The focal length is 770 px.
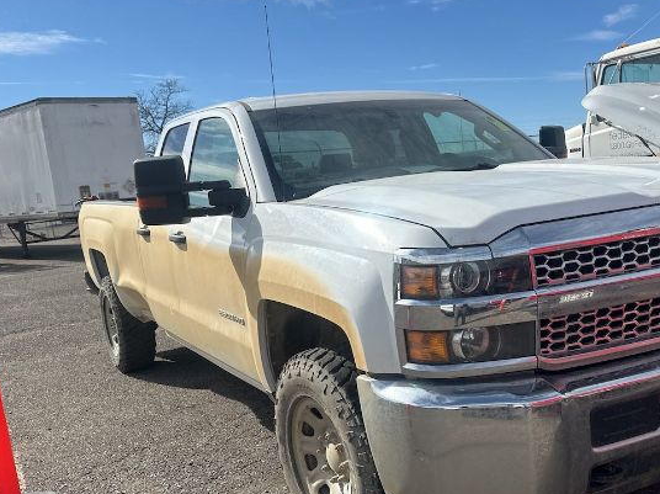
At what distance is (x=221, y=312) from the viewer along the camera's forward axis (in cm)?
393

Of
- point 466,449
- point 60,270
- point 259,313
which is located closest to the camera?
point 466,449

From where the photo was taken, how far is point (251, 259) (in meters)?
3.45

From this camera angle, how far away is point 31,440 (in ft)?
16.3

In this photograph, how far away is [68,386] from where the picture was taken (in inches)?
245

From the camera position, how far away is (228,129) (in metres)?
4.15

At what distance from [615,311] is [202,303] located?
7.78 ft

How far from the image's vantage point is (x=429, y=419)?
2295mm

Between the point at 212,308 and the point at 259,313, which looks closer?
the point at 259,313

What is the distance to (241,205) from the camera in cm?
362

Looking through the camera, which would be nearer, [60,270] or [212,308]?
[212,308]

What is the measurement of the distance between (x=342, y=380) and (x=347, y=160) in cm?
139

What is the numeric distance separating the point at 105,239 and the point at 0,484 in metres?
2.55

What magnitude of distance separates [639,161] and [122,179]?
1816 cm

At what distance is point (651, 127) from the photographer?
18.1ft

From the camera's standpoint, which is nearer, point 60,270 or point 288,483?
point 288,483

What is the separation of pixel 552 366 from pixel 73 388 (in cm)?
468

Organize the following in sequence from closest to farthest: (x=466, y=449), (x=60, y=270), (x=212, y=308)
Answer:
(x=466, y=449) → (x=212, y=308) → (x=60, y=270)

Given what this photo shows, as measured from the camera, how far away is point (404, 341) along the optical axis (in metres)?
2.41

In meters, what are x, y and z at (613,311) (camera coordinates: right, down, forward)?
(0.93, 0.21, 2.46)

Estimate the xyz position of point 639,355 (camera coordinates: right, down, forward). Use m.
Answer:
(1.04, 0.36, 2.50)

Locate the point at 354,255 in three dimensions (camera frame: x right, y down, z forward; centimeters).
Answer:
(8, 3, 266)

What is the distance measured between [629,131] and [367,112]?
8.46 feet
